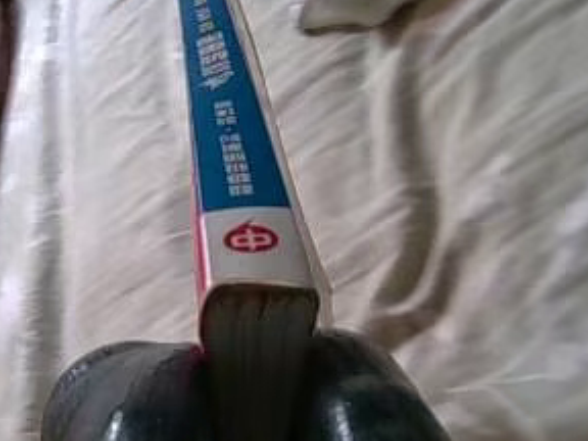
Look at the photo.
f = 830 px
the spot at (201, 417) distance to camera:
7 centimeters
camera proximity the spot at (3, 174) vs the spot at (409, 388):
the spot at (409, 388)
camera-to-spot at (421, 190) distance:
39 centimeters
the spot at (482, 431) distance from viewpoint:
30 centimeters
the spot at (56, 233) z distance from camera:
65 centimeters
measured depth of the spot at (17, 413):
56 centimeters
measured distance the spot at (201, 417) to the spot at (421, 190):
33 centimeters
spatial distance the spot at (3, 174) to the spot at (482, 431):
62 centimeters
